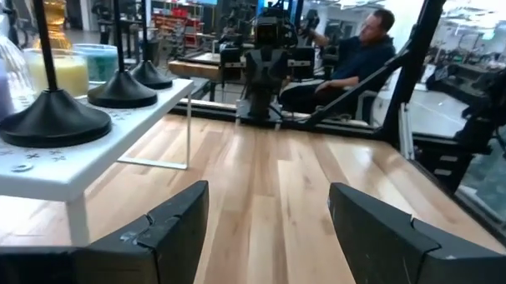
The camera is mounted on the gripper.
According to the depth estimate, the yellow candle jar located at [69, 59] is 28.2 centimeters from the camera.
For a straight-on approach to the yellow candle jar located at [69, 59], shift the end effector 19.8 centimeters left and 5.1 centimeters up.
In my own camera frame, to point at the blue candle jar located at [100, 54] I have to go up.
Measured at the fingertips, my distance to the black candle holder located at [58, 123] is 16.7 centimeters.
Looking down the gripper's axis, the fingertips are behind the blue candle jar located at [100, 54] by 27.9 centimeters.
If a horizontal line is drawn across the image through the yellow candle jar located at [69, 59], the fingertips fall below it.
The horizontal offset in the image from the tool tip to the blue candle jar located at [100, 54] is 20.4 centimeters left.
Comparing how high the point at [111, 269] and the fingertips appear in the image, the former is lower.
